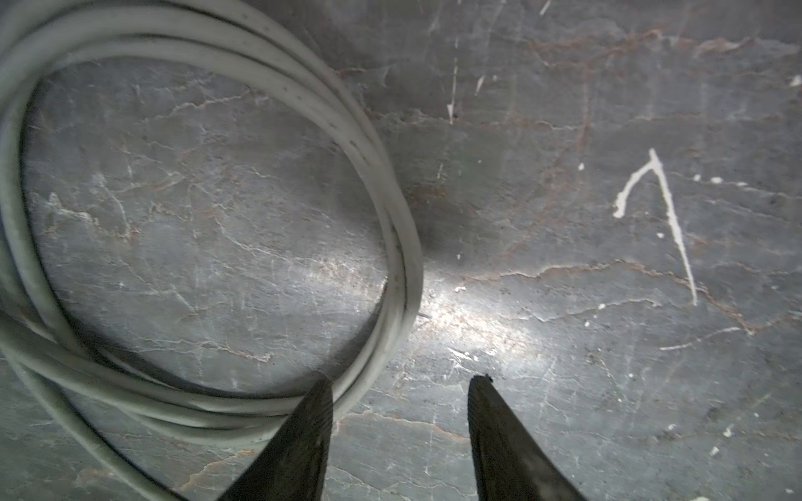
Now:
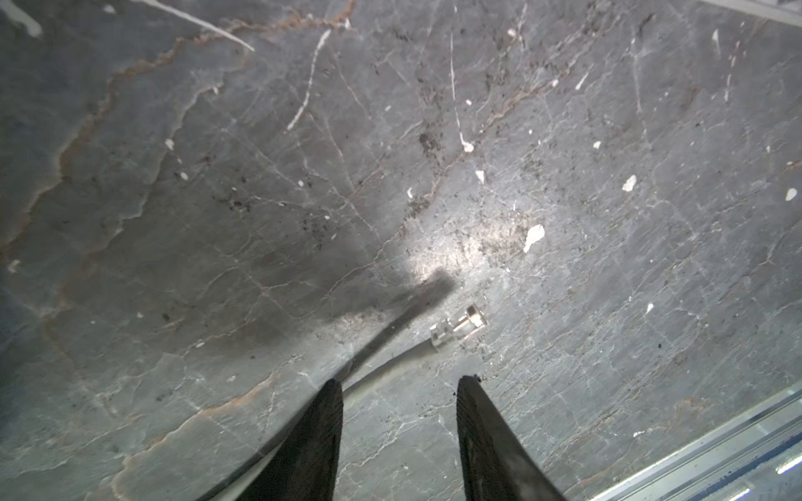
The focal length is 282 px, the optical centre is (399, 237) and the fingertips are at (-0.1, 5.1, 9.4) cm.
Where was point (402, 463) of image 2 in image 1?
out of view
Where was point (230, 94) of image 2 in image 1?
[658, 312]
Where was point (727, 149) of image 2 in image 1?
out of view
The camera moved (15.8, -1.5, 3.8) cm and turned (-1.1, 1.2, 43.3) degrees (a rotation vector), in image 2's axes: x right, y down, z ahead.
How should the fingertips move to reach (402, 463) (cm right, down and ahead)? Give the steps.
Match in image 1: out of view, so can't triangulate
Depth by eye ≈ 14.8 cm
Right of the camera ≈ 0.1 cm
Down from the camera ≈ 11.2 cm
Offset = (right, down, depth) − fingertips = (0.1, 11.2, 14.8) − (-0.1, 5.1, 9.4) = (0.2, 6.1, 5.4) cm
Between the fingers? no
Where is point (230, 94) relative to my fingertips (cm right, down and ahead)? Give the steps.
Match in image 1: (658, 312)
Lens distortion: small
Without the rotation = (658, 312) rotated by (1.1, -1.2, -43.3) degrees = (628, 113)
Shift in x = 628 − 230 = 398 px
Pixels from centre = 628 − 399 = 229 px
Depth = (focal length × move right − pixels from centre × move ahead) ÷ shift = (282 × 15.8 − 229 × 3.8) ÷ 398 = (4455.6 − 870.2) ÷ 398 = 3585.4 ÷ 398 = 9.0 cm
Right of the camera ≈ -5.5 cm
Down from the camera ≈ -4.3 cm
Offset = (right, down, depth) − fingertips = (-5.5, -4.3, 9.0) − (-0.1, 5.1, 9.4) = (-5.4, -9.4, -0.4) cm
Between the fingers? no
